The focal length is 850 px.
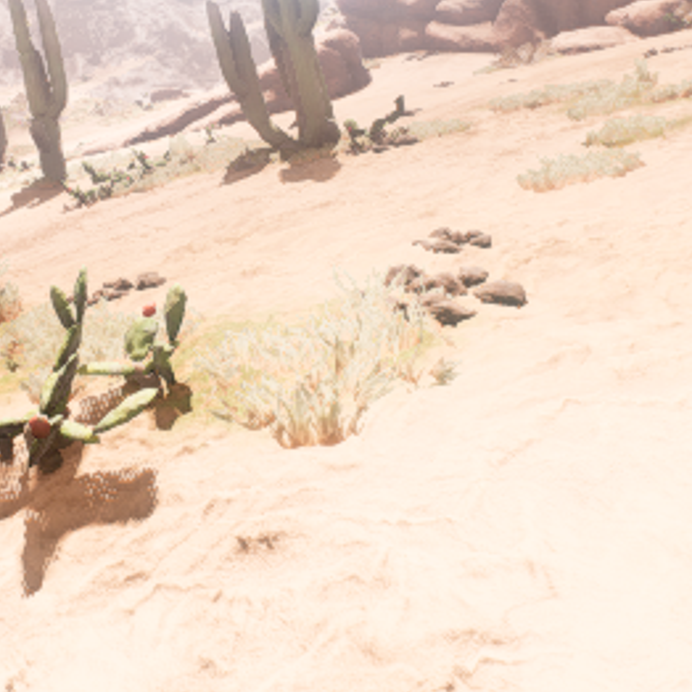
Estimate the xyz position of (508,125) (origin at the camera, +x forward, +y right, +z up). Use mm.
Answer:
(9580, 1734, 2483)

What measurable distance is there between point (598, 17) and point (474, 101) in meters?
7.91

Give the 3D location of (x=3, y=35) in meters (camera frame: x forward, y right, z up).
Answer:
(47.77, -21.32, 19.38)

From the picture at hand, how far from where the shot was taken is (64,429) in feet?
9.12

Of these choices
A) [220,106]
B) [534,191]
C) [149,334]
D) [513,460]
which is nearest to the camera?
[513,460]

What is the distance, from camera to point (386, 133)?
34.4ft

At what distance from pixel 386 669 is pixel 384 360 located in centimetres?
173

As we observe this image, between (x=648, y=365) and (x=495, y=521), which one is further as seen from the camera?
(x=648, y=365)

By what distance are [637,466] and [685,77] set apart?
8.92 metres

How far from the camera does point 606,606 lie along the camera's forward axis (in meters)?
2.04

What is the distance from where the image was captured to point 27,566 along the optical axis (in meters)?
2.47

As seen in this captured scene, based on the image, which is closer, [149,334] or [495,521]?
[495,521]

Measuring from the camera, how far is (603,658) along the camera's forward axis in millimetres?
1915

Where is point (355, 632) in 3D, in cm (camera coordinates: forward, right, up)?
(202, -1, -59)

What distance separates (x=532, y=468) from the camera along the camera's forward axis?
2.63 m

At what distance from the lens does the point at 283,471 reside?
277 cm

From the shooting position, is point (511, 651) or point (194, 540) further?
point (194, 540)

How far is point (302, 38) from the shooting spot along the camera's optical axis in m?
10.3

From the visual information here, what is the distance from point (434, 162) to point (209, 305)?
397 cm

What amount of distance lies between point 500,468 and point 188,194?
749cm

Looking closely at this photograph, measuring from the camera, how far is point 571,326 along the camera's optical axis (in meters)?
3.60

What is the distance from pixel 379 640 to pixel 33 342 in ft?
9.87

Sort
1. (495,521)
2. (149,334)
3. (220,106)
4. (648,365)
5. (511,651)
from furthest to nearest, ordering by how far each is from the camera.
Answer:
1. (220,106)
2. (149,334)
3. (648,365)
4. (495,521)
5. (511,651)
